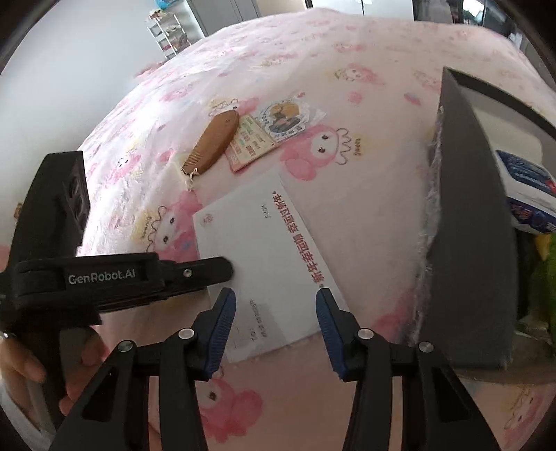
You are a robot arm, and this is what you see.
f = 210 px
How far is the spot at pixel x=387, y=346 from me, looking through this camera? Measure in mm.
Depth: 66mm.
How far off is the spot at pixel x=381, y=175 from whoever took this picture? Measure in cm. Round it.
Looks like 16cm.
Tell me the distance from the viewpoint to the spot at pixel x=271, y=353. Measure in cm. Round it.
I'd say 13cm.
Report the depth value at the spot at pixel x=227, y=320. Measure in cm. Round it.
The camera is 10cm from the spot at pixel x=227, y=320.
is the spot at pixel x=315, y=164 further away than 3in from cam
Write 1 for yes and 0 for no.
1
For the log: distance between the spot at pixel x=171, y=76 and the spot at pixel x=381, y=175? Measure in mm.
It comes to 703mm.
